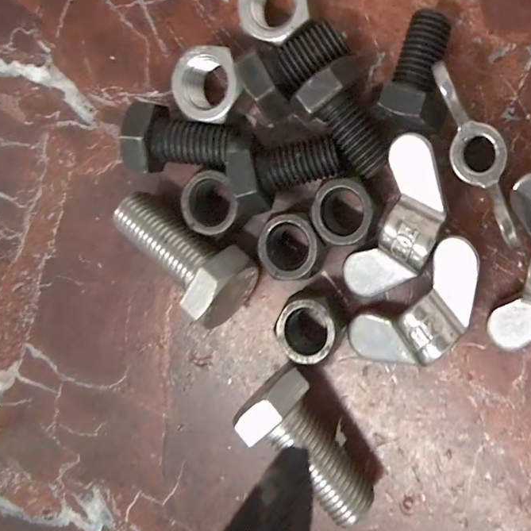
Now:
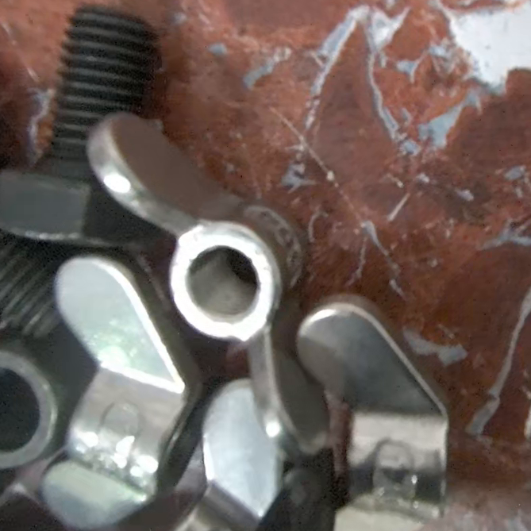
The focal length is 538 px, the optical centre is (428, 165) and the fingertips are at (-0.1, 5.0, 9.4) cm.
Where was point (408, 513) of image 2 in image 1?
out of view
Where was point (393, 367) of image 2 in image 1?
out of view
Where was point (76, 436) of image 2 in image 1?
[384, 231]
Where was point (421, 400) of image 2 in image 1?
out of view
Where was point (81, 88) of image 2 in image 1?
[421, 48]
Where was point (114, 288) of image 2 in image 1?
[421, 152]
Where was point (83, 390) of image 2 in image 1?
[390, 208]
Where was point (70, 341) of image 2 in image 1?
[389, 180]
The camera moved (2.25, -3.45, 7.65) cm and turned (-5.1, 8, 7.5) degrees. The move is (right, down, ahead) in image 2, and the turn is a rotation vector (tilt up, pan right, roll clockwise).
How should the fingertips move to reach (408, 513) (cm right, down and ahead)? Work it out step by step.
In image 1: out of view, so can't triangulate
Depth by eye ≈ 8.8 cm
Right of the camera ≈ -0.3 cm
Down from the camera ≈ 5.4 cm
Offset = (right, down, depth) - fingertips = (-0.3, 5.4, 8.8) - (-0.1, 5.0, 9.4) = (-0.2, 0.4, -0.6) cm
Between the fingers? yes
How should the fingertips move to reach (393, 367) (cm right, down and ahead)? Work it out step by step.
In image 1: out of view, so can't triangulate
Depth by eye ≈ 8.6 cm
Right of the camera ≈ -0.6 cm
Down from the camera ≈ 3.0 cm
Offset = (right, down, depth) - fingertips = (-0.6, 3.0, 8.6) - (-0.1, 5.0, 9.4) = (-0.5, -2.0, -0.8) cm
Between the fingers? no
